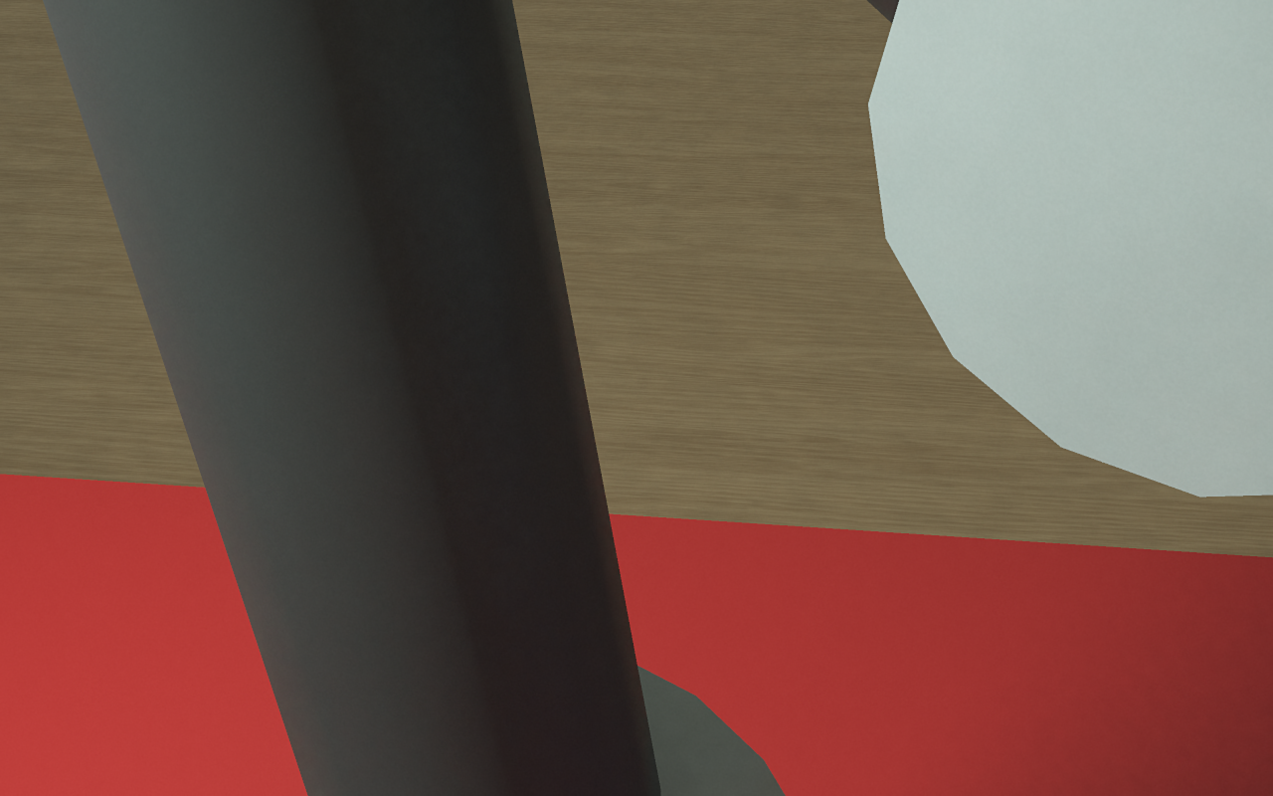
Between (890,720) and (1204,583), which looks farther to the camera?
(1204,583)

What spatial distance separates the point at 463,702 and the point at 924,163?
0.143 metres

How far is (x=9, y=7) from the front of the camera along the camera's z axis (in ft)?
11.778

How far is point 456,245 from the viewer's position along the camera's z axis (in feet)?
0.877

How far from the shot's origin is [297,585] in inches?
11.56

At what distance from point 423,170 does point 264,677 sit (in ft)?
1.573

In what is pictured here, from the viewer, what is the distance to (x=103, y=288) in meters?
2.428

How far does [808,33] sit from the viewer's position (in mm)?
3390

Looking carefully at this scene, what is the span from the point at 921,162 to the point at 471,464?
4.00 inches

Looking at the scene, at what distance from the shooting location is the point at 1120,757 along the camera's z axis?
0.641m

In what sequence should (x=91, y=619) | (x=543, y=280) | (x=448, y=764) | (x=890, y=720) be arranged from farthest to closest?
1. (x=91, y=619)
2. (x=890, y=720)
3. (x=448, y=764)
4. (x=543, y=280)

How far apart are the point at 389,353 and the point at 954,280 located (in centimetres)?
10.1

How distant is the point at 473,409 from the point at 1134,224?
0.123m

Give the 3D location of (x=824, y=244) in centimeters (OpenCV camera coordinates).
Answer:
(32.3, -26.3, 253.2)

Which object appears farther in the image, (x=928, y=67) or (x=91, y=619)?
(x=91, y=619)

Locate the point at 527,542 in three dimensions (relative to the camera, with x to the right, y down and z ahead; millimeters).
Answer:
(-22, 29, 298)

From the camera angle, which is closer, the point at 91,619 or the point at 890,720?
the point at 890,720

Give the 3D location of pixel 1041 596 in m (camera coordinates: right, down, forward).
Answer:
(0.200, 0.098, 0.728)

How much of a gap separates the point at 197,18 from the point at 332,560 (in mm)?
106

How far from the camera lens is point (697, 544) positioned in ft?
2.505

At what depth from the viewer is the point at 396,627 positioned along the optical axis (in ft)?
0.964

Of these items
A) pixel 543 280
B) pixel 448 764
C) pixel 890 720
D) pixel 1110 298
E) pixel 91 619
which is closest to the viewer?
pixel 1110 298

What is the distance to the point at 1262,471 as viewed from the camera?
0.772 feet
